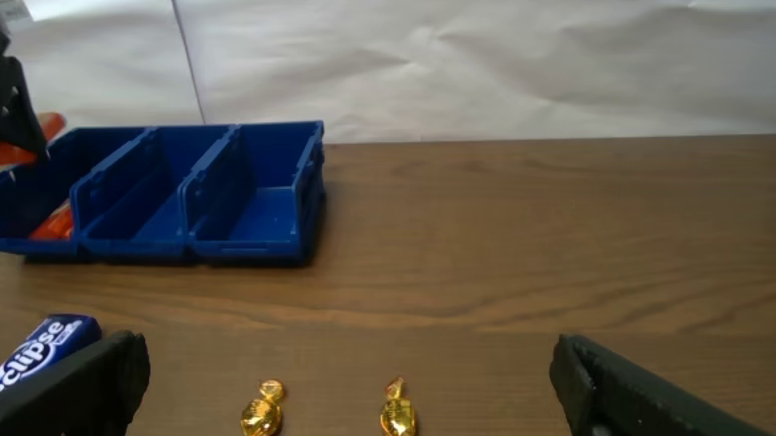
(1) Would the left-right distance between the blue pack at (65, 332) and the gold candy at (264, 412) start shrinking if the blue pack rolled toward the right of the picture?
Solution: Yes
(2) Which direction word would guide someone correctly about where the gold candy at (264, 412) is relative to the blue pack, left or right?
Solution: Right
